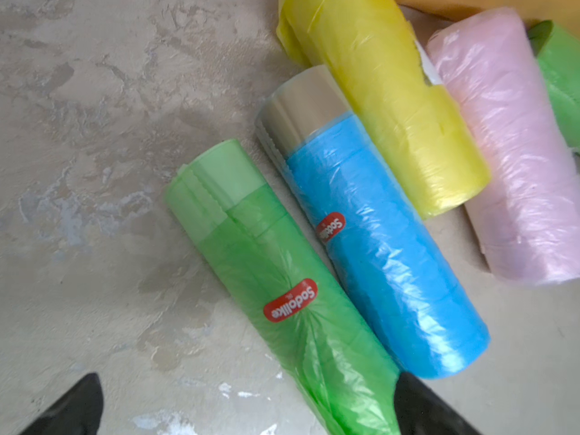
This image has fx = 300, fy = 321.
How far do you reckon the surface at 435,432 is from the surface at 471,165?
A) 11.7 centimeters B) 3.0 centimeters C) 1.5 centimeters D) 5.9 centimeters

A

Distance between the surface at 391,298 and the surface at 545,142 please
A) 10.7 centimeters B) 15.2 centimeters C) 7.4 centimeters D) 21.8 centimeters

A

Give me the depth of the surface at 451,119.
A) 10.6 centimeters B) 22.5 centimeters C) 15.4 centimeters D) 7.3 centimeters

C

